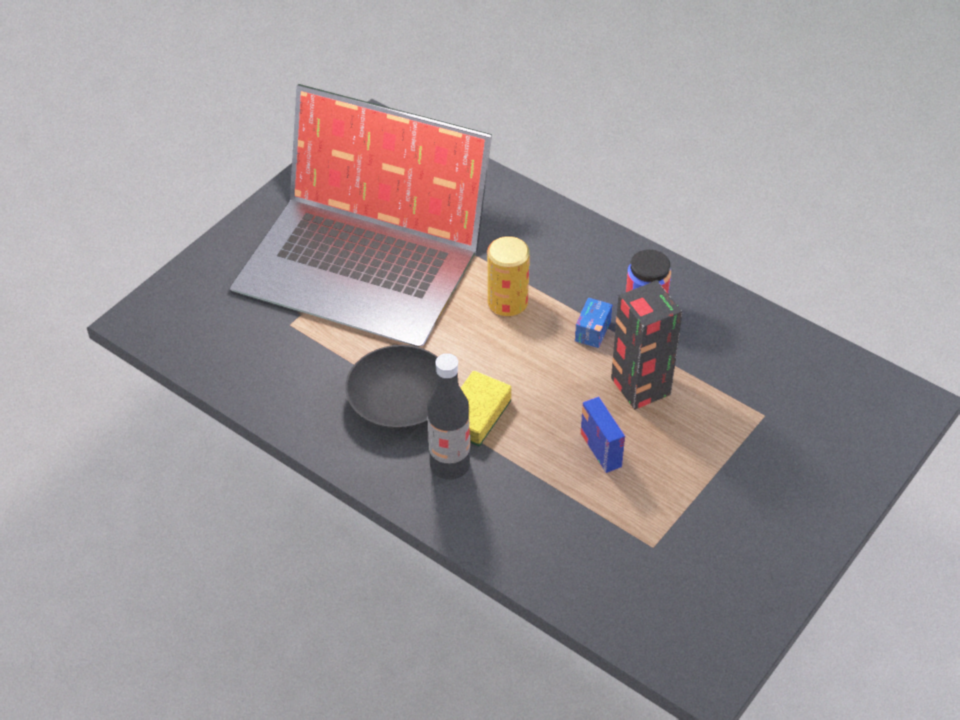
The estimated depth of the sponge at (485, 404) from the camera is 8 feet.
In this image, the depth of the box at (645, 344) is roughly 8 feet.
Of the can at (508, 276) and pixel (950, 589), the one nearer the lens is the can at (508, 276).
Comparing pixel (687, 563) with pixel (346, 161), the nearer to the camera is pixel (687, 563).
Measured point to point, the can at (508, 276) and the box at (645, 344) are 1 foot apart.
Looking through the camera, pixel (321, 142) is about 9 feet away.
